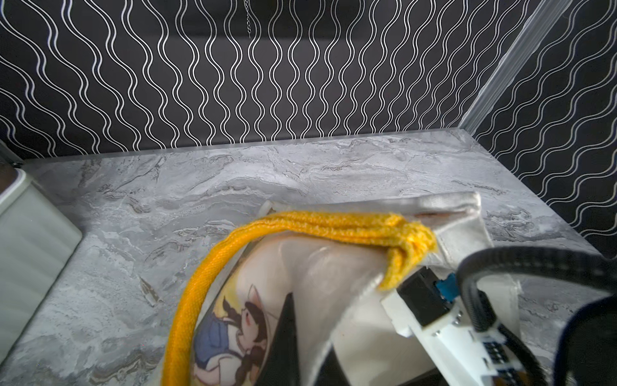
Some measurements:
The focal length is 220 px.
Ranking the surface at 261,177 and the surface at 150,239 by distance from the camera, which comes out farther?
surface at 261,177
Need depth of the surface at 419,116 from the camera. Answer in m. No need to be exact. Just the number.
0.65
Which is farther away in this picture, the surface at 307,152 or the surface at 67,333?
surface at 307,152
